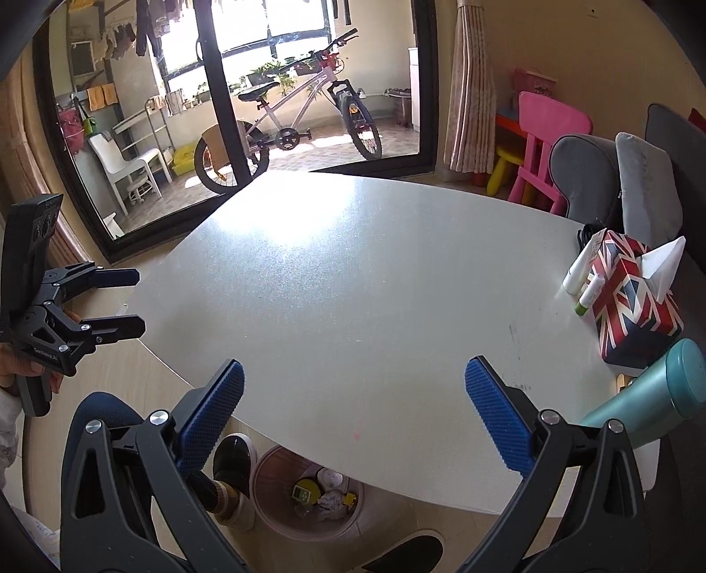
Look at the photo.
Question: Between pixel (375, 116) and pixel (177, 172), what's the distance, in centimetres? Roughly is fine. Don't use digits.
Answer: two hundred eighteen centimetres

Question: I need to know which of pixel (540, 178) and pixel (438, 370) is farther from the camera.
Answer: pixel (540, 178)

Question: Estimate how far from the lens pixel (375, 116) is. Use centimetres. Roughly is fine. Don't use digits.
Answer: two hundred forty-three centimetres

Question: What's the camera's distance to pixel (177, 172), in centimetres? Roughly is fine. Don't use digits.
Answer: two hundred twenty-five centimetres

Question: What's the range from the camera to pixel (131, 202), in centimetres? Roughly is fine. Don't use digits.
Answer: one hundred ninety-nine centimetres

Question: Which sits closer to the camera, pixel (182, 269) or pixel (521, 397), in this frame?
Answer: pixel (521, 397)

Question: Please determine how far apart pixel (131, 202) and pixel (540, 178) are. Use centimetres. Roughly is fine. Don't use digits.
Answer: three hundred twenty-eight centimetres

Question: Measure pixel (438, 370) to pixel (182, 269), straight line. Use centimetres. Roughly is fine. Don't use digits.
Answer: forty-six centimetres

